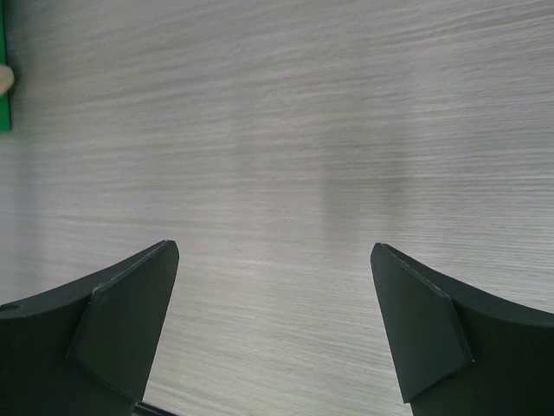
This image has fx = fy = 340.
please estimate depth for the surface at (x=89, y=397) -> 3.3 in
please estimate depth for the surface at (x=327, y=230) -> 12.1 in
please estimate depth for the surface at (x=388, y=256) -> 5.1 in
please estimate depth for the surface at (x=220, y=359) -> 14.6 in
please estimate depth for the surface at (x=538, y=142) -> 9.4 in
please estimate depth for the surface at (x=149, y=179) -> 15.6 in
